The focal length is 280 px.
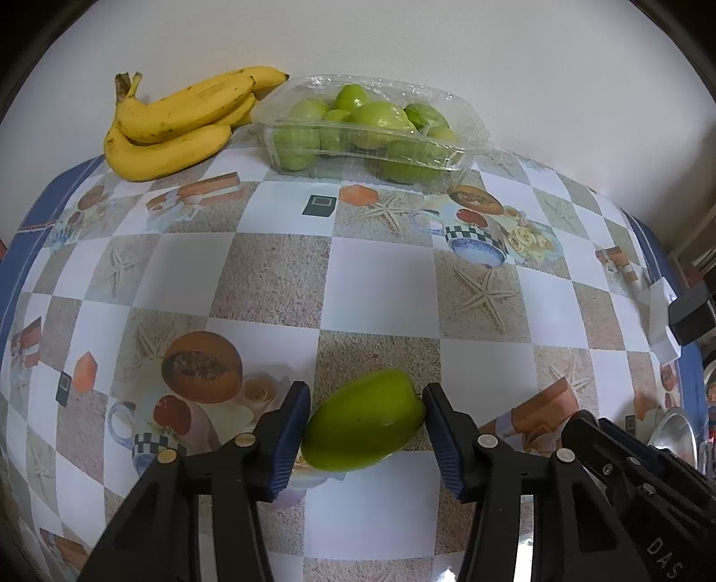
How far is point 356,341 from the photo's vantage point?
0.145 meters

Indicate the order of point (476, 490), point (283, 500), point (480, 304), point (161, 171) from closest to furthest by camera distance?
point (476, 490) < point (283, 500) < point (480, 304) < point (161, 171)

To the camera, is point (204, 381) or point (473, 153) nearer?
point (204, 381)

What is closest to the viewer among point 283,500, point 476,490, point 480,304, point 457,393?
point 476,490

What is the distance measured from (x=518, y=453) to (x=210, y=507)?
14.1 cm

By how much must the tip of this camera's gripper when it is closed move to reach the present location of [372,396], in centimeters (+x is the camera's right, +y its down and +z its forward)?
(0.4, -0.4, -3.0)

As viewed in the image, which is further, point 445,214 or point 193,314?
point 445,214

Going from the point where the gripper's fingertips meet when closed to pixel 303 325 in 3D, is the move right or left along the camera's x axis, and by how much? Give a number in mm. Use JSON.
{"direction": "left", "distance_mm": 32}

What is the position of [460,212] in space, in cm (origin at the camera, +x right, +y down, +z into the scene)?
(7.6, -8.0, 19.6)

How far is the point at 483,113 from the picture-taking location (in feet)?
0.762

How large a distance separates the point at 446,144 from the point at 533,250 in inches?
4.28

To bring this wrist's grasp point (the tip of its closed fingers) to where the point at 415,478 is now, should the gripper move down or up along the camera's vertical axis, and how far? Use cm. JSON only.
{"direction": "down", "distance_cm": 4.6}

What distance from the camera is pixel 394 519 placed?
10.7 cm

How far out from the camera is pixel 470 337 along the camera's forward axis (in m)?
0.151

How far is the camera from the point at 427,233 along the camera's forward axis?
18.0cm

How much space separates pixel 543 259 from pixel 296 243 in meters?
0.191

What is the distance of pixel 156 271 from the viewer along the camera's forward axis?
148mm

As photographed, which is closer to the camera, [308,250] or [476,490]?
[476,490]

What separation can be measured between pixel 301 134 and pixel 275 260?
95 mm

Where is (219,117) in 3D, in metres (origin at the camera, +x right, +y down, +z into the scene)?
(-0.138, -0.189, 0.187)

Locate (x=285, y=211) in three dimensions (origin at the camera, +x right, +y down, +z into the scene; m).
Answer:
(-0.054, -0.072, 0.178)

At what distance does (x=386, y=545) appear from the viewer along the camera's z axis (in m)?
0.100

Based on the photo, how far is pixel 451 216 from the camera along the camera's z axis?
7.57 inches

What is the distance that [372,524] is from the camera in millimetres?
105

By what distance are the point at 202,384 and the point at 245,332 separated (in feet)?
0.124

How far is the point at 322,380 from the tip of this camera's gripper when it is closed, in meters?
0.020

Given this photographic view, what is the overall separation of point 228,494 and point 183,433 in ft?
0.281
